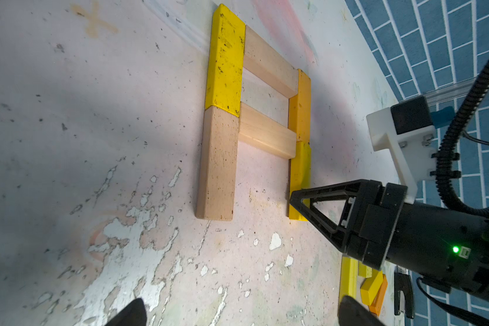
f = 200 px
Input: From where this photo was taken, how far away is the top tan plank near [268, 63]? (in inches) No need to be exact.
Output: 8
